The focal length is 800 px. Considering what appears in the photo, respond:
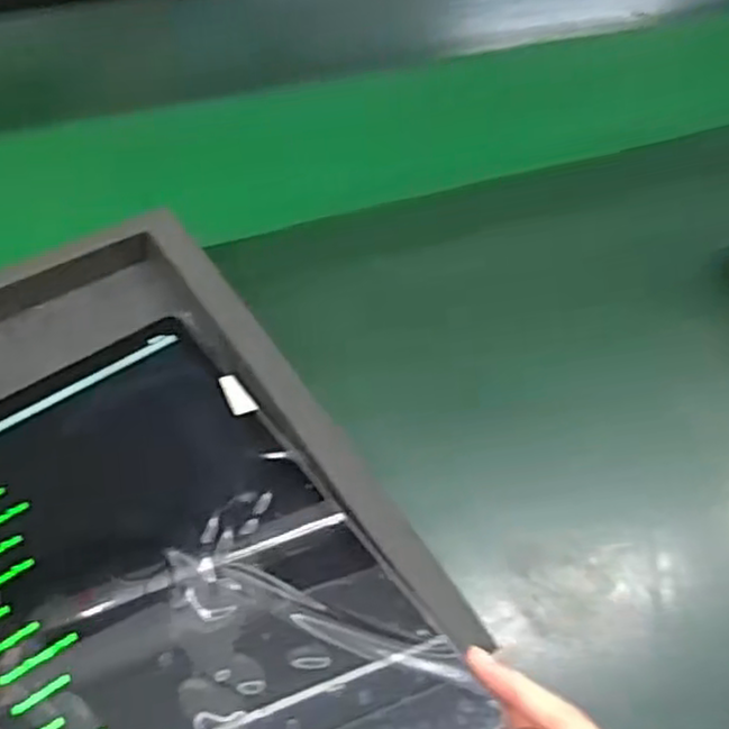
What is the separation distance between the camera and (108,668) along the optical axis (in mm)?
314

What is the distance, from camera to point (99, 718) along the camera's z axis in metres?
0.302

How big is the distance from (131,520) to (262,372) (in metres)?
0.099

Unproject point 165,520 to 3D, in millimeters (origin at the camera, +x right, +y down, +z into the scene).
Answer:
(-92, 72, 358)

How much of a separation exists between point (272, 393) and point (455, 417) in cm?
15.8

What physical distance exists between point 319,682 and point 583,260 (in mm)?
368

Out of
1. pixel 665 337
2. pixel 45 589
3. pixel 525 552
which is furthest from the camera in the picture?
pixel 665 337

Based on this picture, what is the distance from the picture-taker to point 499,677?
1.080ft

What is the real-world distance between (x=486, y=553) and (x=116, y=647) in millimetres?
205

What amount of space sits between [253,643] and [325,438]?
0.104 metres

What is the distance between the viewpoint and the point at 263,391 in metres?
0.402

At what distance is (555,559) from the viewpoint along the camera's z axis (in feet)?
1.437

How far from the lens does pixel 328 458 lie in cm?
38.6

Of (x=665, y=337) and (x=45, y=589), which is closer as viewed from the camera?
(x=45, y=589)

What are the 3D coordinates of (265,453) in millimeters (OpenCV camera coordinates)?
(-49, 43, 384)

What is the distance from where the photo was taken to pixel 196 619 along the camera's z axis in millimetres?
331

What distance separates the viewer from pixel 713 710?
0.414 m

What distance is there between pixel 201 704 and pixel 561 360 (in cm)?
34.6

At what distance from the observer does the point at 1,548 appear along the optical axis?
1.105 ft

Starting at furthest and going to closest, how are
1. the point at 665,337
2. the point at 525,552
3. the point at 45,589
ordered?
1. the point at 665,337
2. the point at 525,552
3. the point at 45,589

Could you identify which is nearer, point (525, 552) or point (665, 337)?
point (525, 552)

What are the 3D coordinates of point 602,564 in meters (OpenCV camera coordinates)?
(0.123, 0.105, 0.437)
